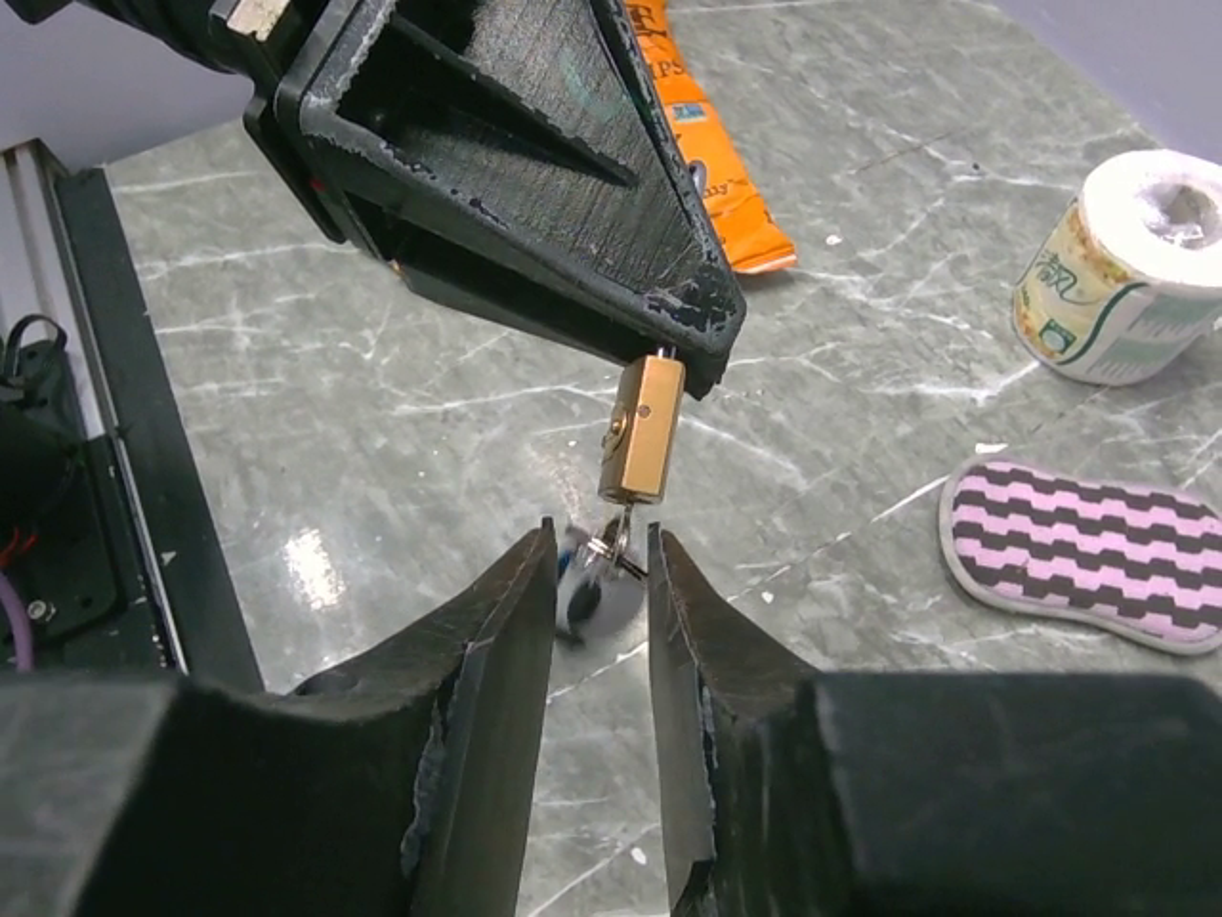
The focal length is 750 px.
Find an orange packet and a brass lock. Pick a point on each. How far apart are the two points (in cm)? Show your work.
Orange packet: pixel (753, 239), depth ≈ 48.7 cm
Brass lock: pixel (638, 438), depth ≈ 13.8 cm
Difference in the image plane ≈ 15.8 cm
Depth difference = 48.7 - 13.8 = 34.9 cm
Distance = sqrt(difference in the image plane^2 + depth difference^2) = sqrt(15.8^2 + 34.9^2) = 38.3 cm
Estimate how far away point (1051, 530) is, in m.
0.399
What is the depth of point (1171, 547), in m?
0.391
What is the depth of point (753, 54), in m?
0.602
